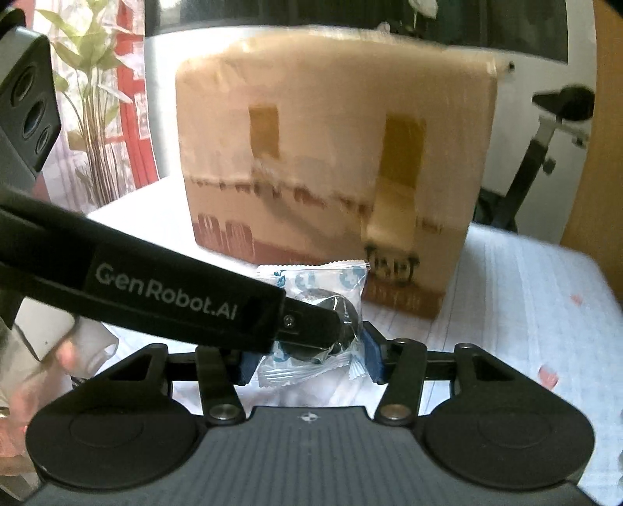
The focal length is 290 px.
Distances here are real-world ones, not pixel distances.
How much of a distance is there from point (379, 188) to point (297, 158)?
6.8cm

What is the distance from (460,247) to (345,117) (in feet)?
0.412

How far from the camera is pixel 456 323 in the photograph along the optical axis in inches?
9.24

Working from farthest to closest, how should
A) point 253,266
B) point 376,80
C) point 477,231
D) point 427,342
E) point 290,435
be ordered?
point 477,231 > point 253,266 > point 427,342 > point 376,80 > point 290,435

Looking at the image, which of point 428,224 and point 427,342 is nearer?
point 428,224

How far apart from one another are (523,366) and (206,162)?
349mm

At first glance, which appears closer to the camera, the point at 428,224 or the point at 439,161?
the point at 439,161

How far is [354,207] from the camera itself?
0.218 meters

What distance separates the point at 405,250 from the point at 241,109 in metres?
0.176

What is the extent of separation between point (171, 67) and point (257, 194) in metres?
1.080

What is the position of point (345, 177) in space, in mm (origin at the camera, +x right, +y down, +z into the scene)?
(28, -59, 208)

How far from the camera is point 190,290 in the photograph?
0.211ft

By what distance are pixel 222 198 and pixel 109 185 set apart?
0.606m

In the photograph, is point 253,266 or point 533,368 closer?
point 533,368

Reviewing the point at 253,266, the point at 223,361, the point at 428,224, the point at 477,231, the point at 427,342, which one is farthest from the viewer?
the point at 477,231

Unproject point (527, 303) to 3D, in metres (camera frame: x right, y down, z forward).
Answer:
(0.242, 0.051, 0.248)

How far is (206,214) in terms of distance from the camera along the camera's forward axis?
0.305 m

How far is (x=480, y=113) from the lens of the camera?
141 millimetres

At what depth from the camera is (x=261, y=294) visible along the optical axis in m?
0.075

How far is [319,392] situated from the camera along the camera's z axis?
0.606 feet

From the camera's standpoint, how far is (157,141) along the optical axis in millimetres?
1033

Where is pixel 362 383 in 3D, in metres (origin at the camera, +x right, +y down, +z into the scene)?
(0.040, 0.090, 0.191)

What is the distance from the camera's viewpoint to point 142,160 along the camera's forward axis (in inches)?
29.24
